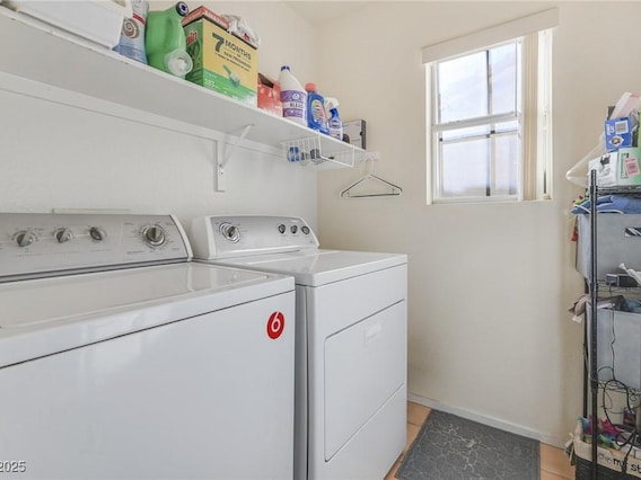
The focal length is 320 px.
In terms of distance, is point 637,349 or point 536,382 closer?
point 637,349

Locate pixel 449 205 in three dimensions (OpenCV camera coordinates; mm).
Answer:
(763, -203, 1910)

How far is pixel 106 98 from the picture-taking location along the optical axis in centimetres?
121

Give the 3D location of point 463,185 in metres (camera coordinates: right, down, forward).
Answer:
(0.87, -0.33, 1.97)

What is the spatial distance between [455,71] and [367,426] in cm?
204

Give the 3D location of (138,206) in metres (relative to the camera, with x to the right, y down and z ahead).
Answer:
(-0.76, -0.14, 1.36)

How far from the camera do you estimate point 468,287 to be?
1.88 metres

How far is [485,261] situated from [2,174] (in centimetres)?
211

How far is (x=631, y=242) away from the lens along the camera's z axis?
3.77 feet

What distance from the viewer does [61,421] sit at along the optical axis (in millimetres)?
521

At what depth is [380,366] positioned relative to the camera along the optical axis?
54.3 inches

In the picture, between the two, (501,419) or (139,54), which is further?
(501,419)

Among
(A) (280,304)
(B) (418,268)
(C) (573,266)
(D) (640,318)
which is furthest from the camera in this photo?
(B) (418,268)

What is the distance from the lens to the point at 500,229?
5.81 feet

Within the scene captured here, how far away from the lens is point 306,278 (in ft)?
3.33

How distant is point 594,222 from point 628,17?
43.4 inches

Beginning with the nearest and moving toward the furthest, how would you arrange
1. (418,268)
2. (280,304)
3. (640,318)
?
(280,304)
(640,318)
(418,268)

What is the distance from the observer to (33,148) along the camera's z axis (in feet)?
3.54

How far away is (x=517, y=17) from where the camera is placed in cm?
170

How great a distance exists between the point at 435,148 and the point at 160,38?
5.17ft

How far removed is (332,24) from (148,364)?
254 cm

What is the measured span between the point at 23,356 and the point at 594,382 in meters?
1.65

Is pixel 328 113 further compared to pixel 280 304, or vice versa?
pixel 328 113
